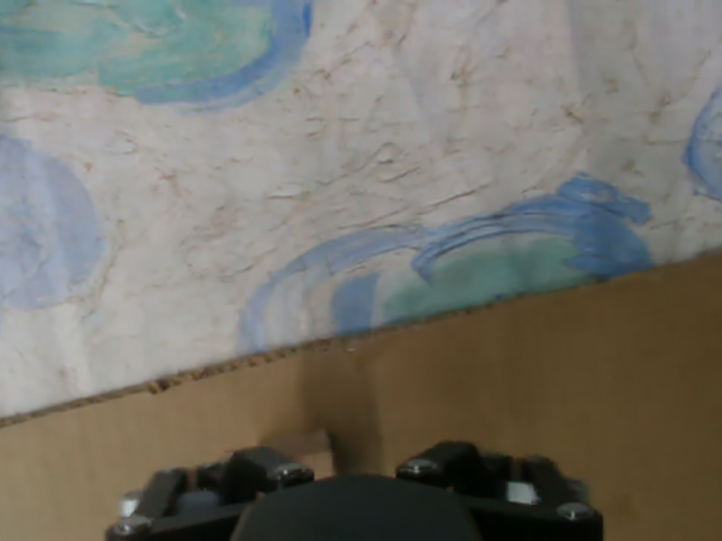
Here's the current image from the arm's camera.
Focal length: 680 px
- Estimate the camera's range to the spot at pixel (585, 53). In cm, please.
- 29.9 centimetres.
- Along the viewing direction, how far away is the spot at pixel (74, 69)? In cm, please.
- 27.2 centimetres.
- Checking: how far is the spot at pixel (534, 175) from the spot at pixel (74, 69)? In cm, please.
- 19.7 centimetres.
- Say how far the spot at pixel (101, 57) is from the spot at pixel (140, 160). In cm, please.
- 4.3 centimetres.
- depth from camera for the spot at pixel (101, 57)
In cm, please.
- 27.4 centimetres.
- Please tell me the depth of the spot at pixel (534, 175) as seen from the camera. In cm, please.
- 30.2 centimetres.
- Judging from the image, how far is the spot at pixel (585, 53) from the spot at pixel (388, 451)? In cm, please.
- 19.6 centimetres.
